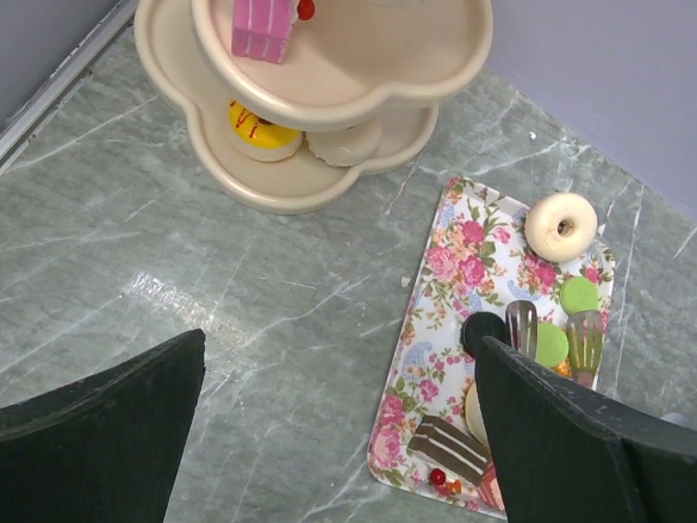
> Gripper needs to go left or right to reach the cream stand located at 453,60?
Right
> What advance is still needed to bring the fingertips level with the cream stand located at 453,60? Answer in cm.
26.0 cm
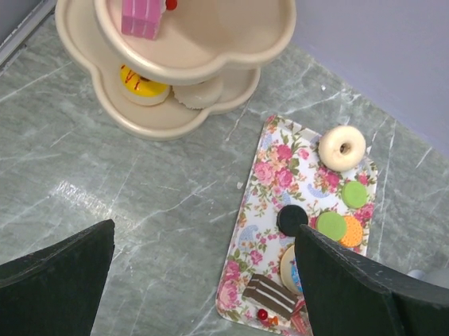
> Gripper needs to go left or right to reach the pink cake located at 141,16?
Left
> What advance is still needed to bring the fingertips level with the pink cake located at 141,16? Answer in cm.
20.7 cm
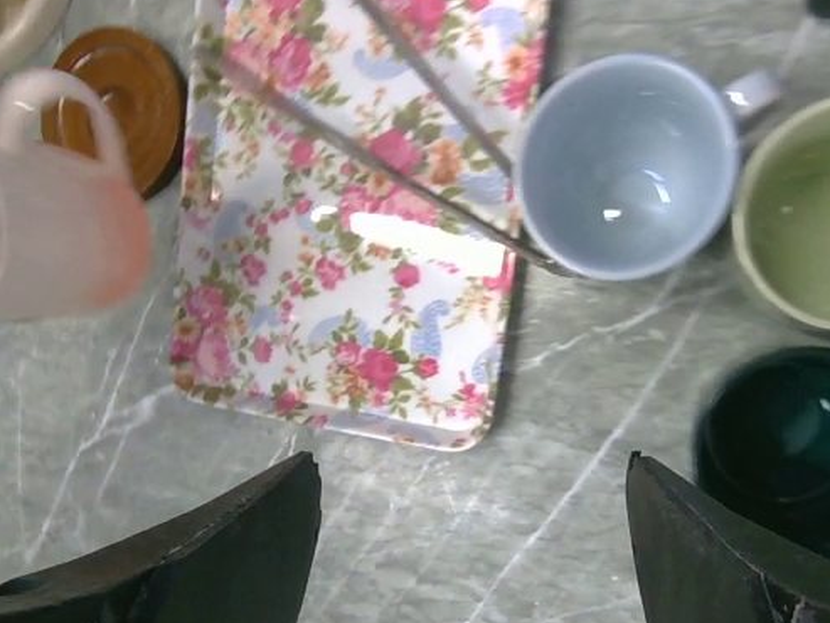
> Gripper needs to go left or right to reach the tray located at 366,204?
Left
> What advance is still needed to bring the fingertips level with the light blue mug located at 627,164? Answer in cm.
20.9 cm
